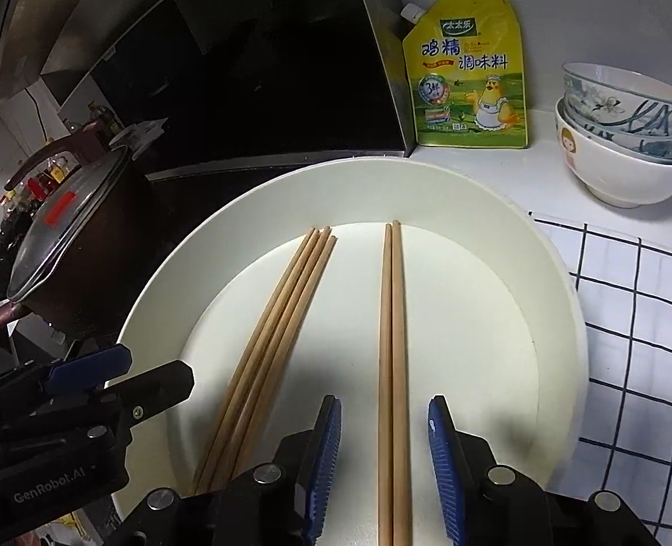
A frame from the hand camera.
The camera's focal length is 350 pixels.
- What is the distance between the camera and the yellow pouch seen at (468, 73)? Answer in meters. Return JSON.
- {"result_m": 0.312}
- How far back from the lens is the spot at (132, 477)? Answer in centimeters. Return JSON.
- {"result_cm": 16.9}
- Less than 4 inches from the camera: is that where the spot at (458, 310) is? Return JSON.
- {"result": false}
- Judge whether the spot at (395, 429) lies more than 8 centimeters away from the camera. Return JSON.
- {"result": true}
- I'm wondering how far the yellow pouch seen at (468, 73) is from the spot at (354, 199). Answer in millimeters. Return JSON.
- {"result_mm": 200}
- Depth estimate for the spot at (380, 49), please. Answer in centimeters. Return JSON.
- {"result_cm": 28.9}
